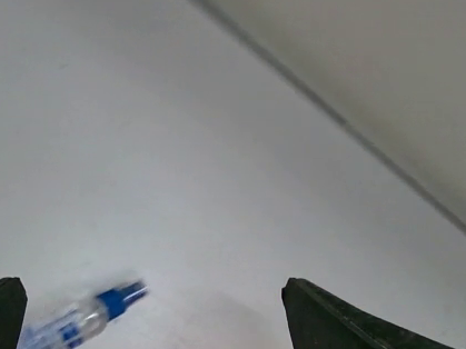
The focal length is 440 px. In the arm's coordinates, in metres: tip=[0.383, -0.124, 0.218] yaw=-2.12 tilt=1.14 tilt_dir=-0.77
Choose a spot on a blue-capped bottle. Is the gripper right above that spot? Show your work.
Blue-capped bottle: pixel (46, 339)
Where the gripper would land: (49, 310)
Offset right in the image ≈ -0.002 m
Offset up in the image ≈ -0.022 m
Image right, in the arm's axes = (cos(yaw), sin(yaw)) = (cos(-2.12), sin(-2.12)) = (-0.522, -0.853)
Image up, in the arm's axes = (-sin(yaw), cos(yaw)) = (0.853, -0.522)
Move = offset right × image right + offset up × image up = -0.002 × (-0.522, -0.853) + (-0.022) × (0.853, -0.522) = (-0.018, 0.013) m
Goal = tip + move = (0.383, -0.124) + (-0.018, 0.013) = (0.365, -0.111) m
Length of the move = √((-0.018)² + 0.013²) = 0.022 m
Lined up (within 0.02 m)? 0.022 ≥ 0.02, so no
